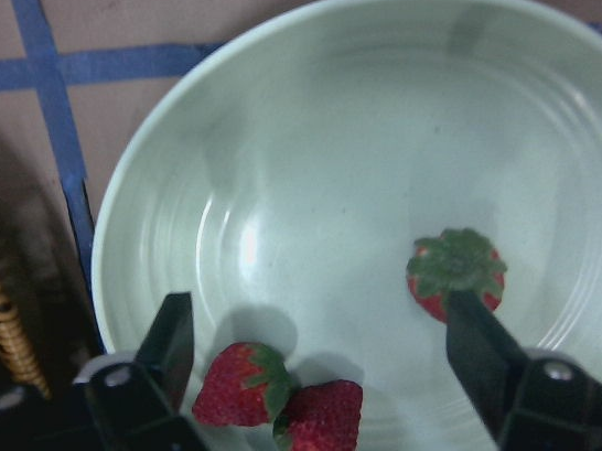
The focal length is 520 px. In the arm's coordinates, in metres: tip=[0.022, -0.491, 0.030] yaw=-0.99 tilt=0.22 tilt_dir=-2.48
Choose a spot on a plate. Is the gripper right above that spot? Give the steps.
Plate: pixel (376, 119)
Spot straight below the gripper: (315, 258)
Gap right in the picture ≈ 0.020 m
Gap up in the picture ≈ 0.052 m
Picture right, in the arm's axes = (cos(yaw), sin(yaw)) = (cos(-0.99), sin(-0.99)) = (0.549, -0.836)
Picture up, in the arm's axes = (-sin(yaw), cos(yaw)) = (0.836, 0.549)
Move = gap right * picture right + gap up * picture up = 0.020 * (0.549, -0.836) + 0.052 * (0.836, 0.549) = (0.054, 0.012) m
New position = tip + move = (0.022, -0.491) + (0.054, 0.012) = (0.076, -0.479) m
Distance to move = sqrt(0.054^2 + 0.012^2) = 0.055 m
Lined up (within 0.02 m)? 0.055 >= 0.02, so no
